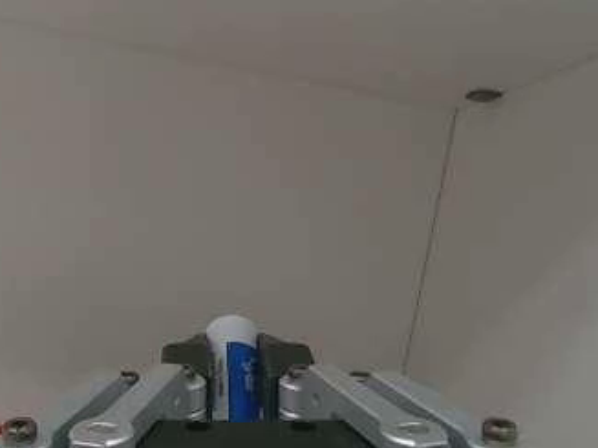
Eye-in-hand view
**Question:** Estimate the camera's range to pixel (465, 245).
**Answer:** 0.336 m.

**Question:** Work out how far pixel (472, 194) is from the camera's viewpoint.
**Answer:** 0.339 m.

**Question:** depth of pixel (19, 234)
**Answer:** 0.365 m.

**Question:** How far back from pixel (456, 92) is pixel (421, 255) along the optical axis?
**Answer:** 0.052 m.

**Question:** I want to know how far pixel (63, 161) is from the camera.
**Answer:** 0.368 m.

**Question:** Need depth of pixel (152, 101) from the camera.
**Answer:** 0.372 m.

